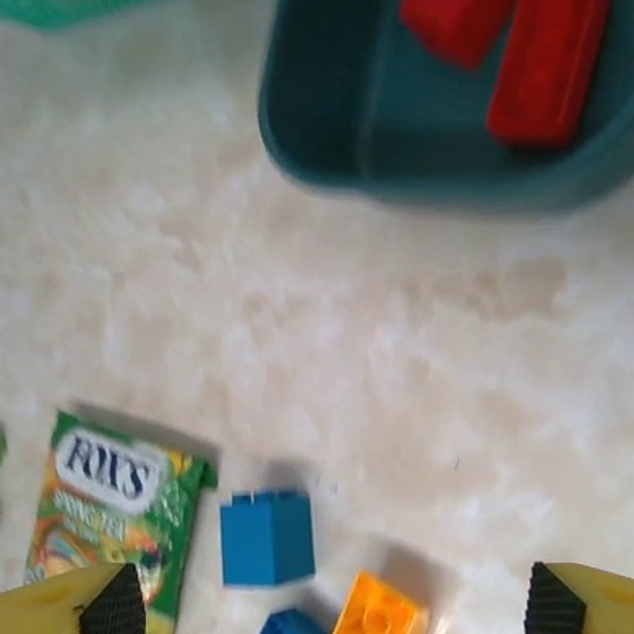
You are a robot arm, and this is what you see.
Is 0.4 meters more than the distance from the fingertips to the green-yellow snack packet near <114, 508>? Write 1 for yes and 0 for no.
1
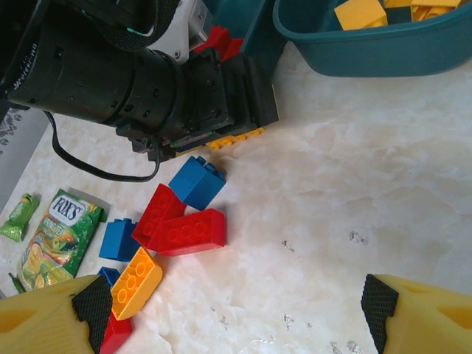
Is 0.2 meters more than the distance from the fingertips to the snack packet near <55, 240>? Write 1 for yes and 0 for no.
0
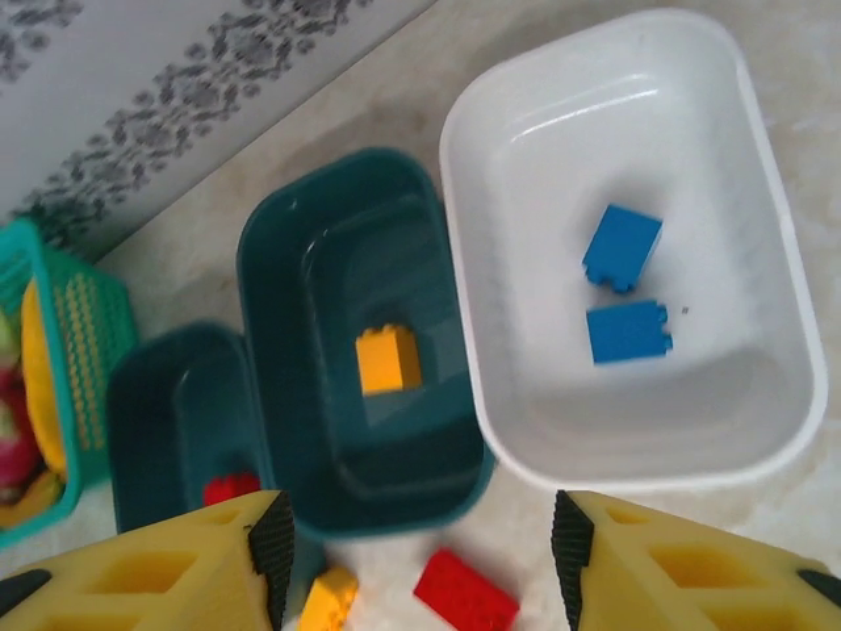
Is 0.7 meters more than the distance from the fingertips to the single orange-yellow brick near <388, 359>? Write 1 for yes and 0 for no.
1
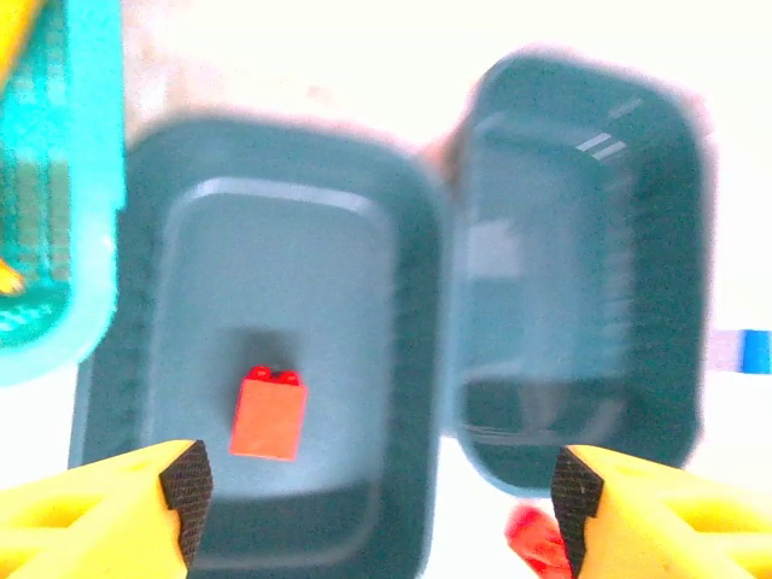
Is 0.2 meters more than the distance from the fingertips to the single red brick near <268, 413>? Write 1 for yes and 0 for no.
1
